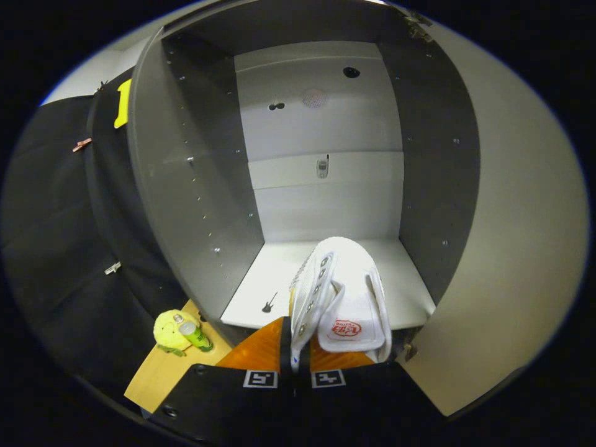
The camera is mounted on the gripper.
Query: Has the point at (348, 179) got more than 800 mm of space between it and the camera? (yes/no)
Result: No
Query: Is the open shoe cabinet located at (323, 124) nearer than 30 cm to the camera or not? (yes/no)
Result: No
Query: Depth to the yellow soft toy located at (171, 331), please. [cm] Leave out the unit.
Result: 44.4
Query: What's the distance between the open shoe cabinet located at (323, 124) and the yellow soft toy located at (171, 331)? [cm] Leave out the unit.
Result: 75.2
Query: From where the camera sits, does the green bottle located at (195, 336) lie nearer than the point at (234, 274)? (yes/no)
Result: No
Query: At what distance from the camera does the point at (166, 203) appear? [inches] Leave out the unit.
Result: 8.0
